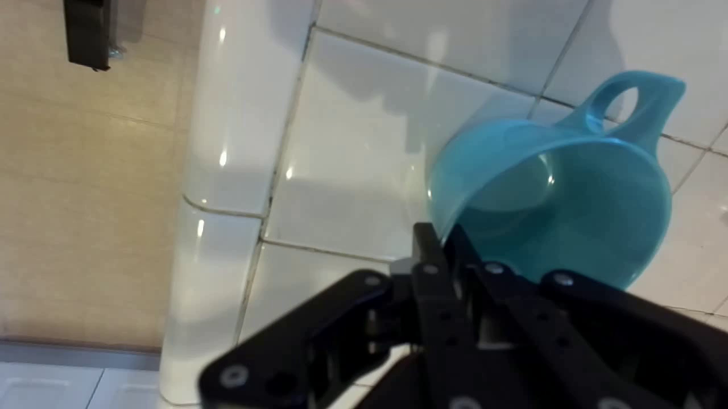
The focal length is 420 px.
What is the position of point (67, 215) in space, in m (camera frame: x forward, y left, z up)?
(1.276, 0.910, -0.032)

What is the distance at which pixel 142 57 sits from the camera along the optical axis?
3.562ft

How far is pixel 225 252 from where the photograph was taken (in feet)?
0.75

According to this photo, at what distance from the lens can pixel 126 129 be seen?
46.20 inches

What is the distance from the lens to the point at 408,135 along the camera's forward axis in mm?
209

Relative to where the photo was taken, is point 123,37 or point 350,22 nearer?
point 350,22

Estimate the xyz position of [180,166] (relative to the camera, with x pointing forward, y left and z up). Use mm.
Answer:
(1258, 558, 117)

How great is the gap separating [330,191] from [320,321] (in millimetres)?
123

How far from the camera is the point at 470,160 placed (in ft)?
0.58

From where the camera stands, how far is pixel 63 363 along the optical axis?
1.42 m

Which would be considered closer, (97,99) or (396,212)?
(396,212)

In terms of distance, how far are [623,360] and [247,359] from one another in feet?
0.30

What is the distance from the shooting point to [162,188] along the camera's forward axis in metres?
1.28

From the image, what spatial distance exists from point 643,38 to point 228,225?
0.744 feet

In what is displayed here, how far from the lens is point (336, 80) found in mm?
189

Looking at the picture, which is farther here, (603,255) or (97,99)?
(97,99)

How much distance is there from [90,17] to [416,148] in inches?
40.54

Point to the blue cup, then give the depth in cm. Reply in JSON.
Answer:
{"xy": [568, 211], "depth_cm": 21.6}
